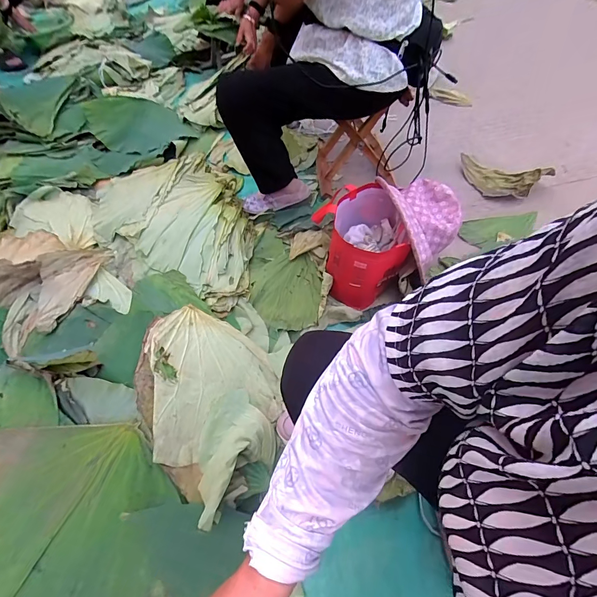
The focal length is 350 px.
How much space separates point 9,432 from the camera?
57.1 cm

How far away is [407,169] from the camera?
1092 mm

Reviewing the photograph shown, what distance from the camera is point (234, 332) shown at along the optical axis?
80.3 centimetres

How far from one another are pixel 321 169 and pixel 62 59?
1714mm

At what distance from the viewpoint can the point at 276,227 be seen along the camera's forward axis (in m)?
1.12

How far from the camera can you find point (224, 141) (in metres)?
1.36

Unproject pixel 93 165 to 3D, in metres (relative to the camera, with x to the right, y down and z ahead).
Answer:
(-0.758, -0.491, 1.296)

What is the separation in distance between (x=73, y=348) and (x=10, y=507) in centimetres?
31.7

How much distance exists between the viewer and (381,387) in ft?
0.91

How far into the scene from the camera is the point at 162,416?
2.060 ft

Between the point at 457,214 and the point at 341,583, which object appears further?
the point at 457,214

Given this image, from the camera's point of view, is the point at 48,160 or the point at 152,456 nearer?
the point at 152,456

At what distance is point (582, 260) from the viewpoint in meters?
0.16

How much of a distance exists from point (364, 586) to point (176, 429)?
0.41 meters

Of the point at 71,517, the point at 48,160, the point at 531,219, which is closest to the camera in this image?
the point at 71,517

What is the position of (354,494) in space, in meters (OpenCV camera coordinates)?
(0.046, 0.160, 0.287)

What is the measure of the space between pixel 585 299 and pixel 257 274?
0.85 meters

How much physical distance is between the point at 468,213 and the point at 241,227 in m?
0.72

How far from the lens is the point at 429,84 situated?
5.034ft

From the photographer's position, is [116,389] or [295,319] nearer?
[116,389]

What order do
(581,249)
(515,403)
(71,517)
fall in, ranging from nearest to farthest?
(581,249)
(515,403)
(71,517)

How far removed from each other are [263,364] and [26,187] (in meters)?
1.03

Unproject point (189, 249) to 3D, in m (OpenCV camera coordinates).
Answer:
(-0.300, -0.134, 0.965)
